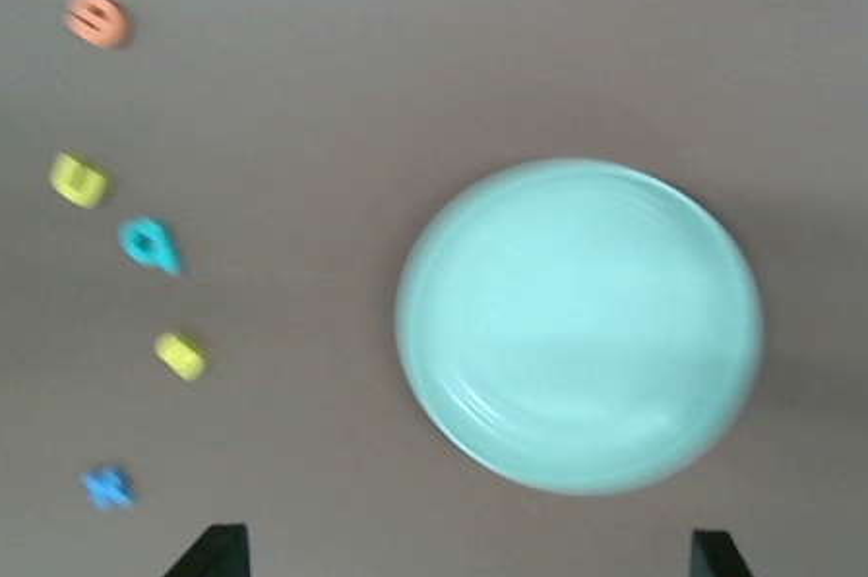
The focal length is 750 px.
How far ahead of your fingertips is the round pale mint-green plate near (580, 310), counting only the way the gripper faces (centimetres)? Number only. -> 27.7
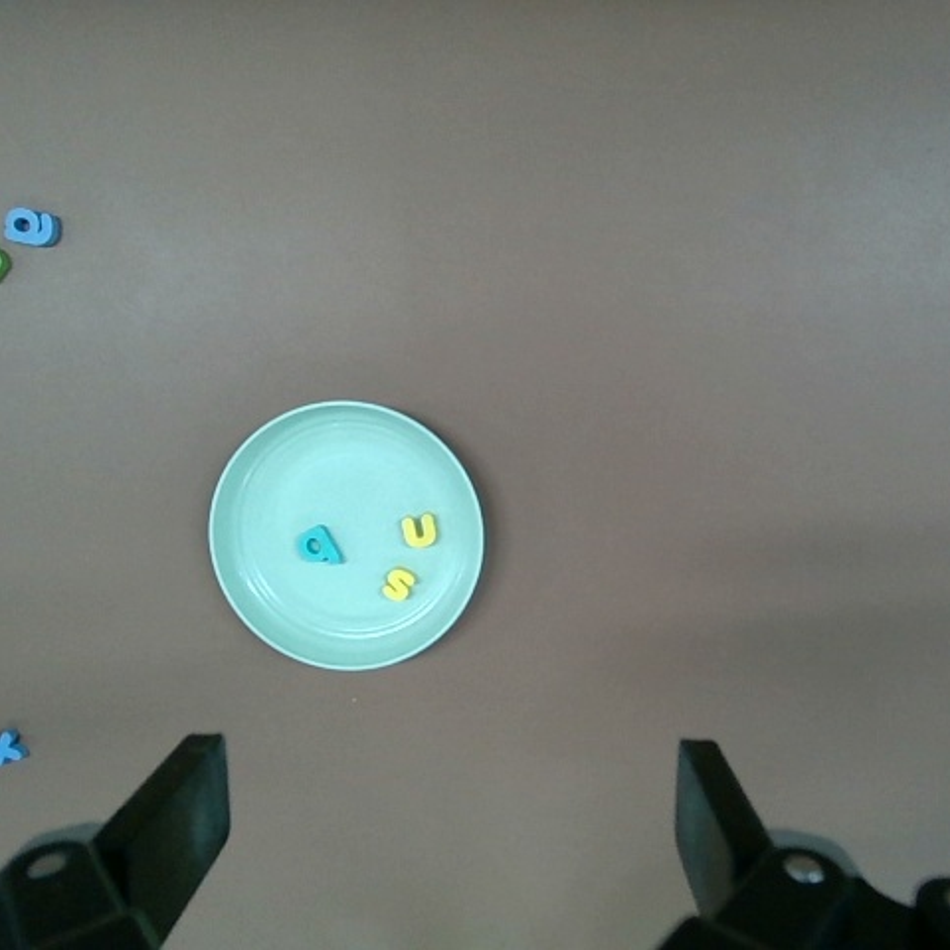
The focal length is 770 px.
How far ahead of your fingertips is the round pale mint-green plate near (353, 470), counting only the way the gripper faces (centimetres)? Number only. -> 40.6
